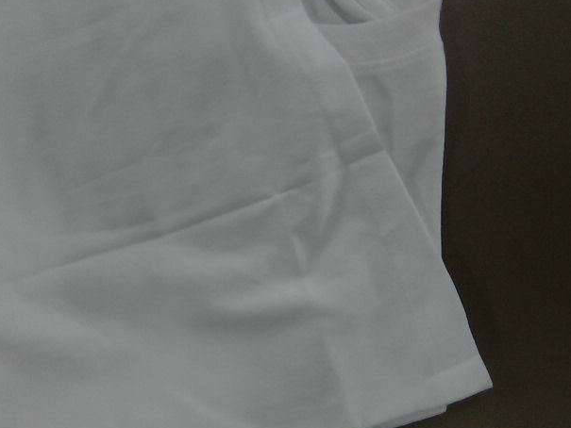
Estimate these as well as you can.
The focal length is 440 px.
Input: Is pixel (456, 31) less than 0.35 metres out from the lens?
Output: yes
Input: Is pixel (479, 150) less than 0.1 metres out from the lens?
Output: no
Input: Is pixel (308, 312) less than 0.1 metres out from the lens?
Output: no
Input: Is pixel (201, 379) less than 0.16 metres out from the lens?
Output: no
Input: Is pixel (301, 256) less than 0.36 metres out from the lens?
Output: yes
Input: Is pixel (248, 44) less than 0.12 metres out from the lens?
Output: no
